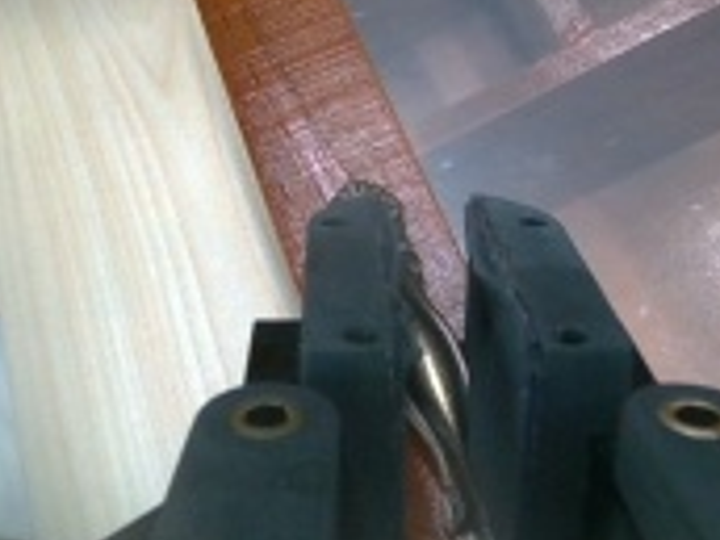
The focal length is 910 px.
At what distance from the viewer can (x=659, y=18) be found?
8.54 inches

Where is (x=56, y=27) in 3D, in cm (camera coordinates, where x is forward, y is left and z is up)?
(30.6, 10.4, 8.3)

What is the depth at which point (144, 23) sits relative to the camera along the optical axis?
0.29 m

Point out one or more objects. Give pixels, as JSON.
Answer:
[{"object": "wooden box", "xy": [270, 31]}]

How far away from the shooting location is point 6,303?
269 mm

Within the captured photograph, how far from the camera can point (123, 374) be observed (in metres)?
0.25

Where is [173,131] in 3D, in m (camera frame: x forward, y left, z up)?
(0.271, 0.056, 0.042)

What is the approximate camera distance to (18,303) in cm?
26.7

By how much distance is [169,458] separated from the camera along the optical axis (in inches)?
9.16

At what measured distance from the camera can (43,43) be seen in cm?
30.5

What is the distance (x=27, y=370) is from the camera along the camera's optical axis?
0.846 ft

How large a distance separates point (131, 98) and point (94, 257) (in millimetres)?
54
